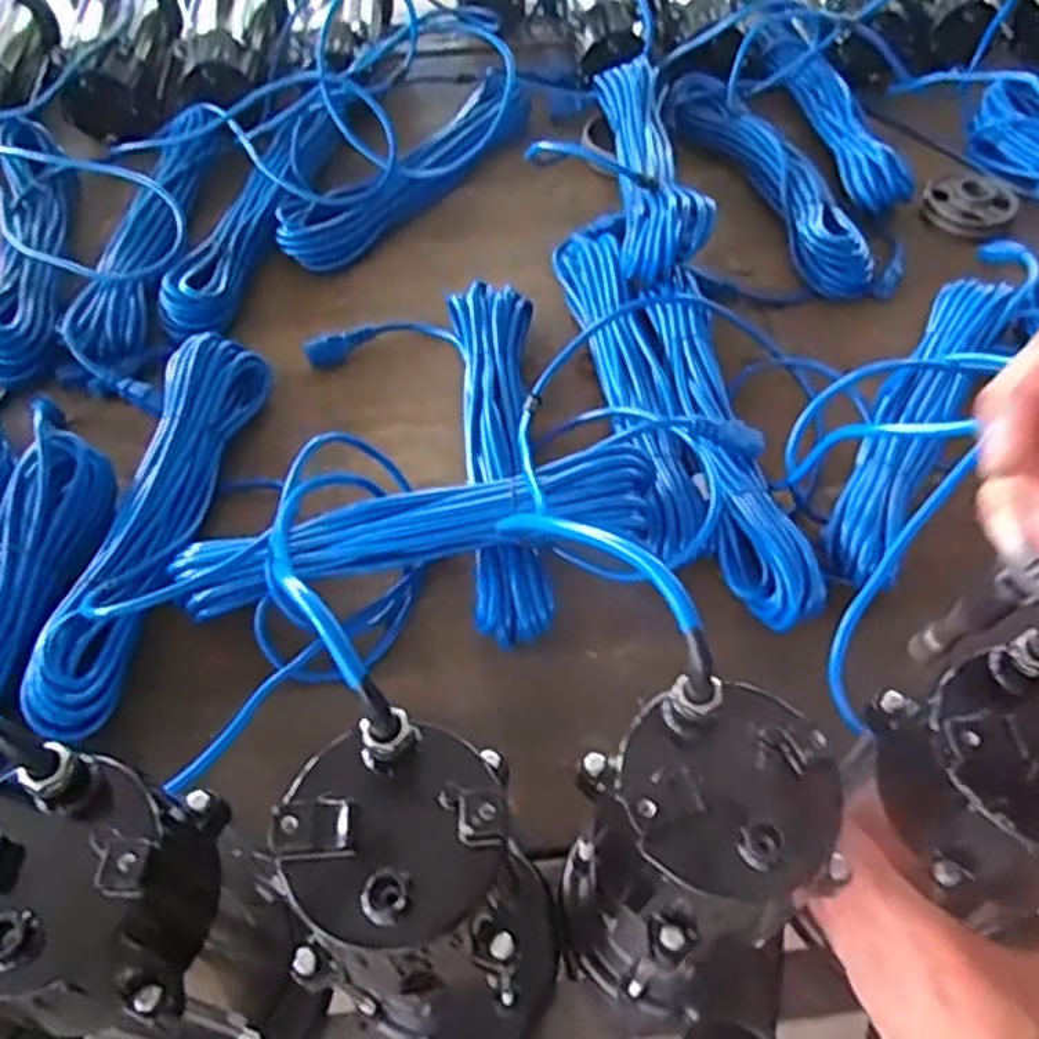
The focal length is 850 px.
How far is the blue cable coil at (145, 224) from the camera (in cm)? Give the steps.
Endpoints: (216, 115), (88, 358)
Actual span ~ 26.7 cm
Span in the image = sqrt((216 - 88)**2 + (358 - 115)**2) = 275 px
Distance = focal length * actual span / span in the image = 850 * 26.7 / 275 = 82.5 cm
